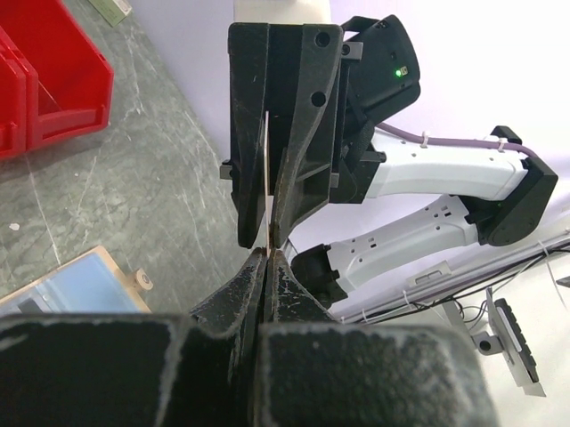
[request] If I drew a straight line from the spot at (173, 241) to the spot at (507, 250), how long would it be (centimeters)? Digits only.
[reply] 68.8
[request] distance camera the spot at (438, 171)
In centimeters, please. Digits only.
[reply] 35.8
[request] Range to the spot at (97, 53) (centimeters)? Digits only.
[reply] 36.3
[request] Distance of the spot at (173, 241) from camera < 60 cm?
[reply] Yes.
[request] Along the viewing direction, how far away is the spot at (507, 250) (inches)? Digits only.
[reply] 29.2
